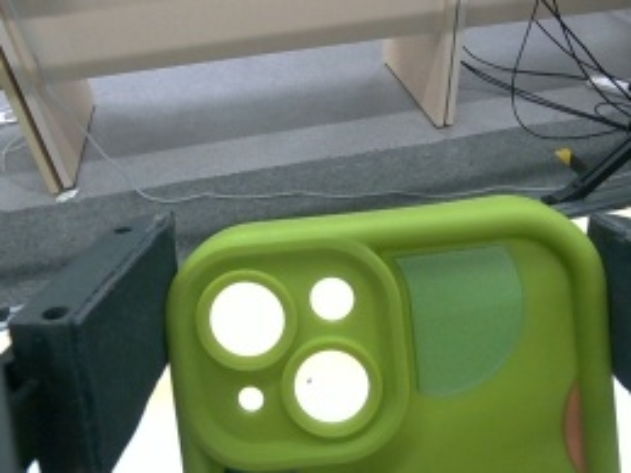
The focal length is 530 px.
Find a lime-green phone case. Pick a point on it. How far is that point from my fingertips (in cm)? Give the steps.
Where the fingertips would meet: pixel (379, 240), depth: about 11.4 cm
Lime-green phone case: pixel (388, 335), depth: about 8.7 cm
Ahead = object depth - fingertip depth = 8.7 - 11.4 = -2.7 cm
Right of the fingertips: about -0.1 cm
Down from the fingertips: about 1.4 cm
Straight-line distance = sqrt(ahead^2 + right^2 + down^2) = sqrt((-2.7)^2 + (-0.1)^2 + 1.4^2) = 3.0 cm
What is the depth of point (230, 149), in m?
1.724
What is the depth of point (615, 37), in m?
2.219
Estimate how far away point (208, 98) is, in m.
2.009
